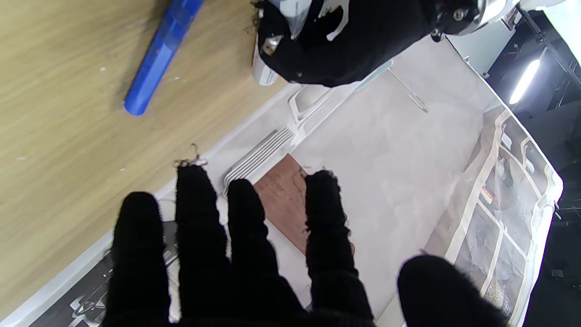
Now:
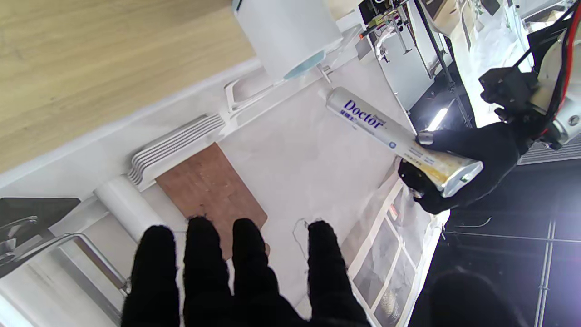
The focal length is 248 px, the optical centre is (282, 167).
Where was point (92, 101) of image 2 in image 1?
[195, 141]
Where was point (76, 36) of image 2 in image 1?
[192, 100]
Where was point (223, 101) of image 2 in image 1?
[289, 113]
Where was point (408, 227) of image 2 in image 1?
[508, 210]
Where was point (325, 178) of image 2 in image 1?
[400, 170]
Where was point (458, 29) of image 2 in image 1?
out of view
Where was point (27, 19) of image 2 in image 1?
[168, 101]
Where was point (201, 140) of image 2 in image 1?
[276, 154]
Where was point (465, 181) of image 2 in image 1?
moved
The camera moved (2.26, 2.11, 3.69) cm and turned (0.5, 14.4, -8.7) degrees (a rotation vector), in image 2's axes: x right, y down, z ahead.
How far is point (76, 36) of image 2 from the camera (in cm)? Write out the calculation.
Same point in image 1: (192, 100)
Lens distortion: small
Without the rotation = (192, 100) rotated by (-0.5, -14.4, 8.7) degrees = (127, 74)
Shift in x = 127 - 76 = 51 px
Pixels from centre = 127 - 282 = -155 px
Depth = (focal length * move right - pixels from centre * move ahead) / shift = (248 * 2.26 - (-155) * 3.69) / 51 = (560.48 - (-571.95)) / 51 = 1132.43 / 51 = 22.2 cm
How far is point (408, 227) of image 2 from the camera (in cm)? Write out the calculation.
Same point in image 1: (508, 210)
Lens distortion: small
Without the rotation = (508, 210) rotated by (-0.5, -14.4, 8.7) degrees = (407, 229)
Shift in y = 229 - 227 = 2 px, too small to triangulate
Depth ≈ 102.0 cm
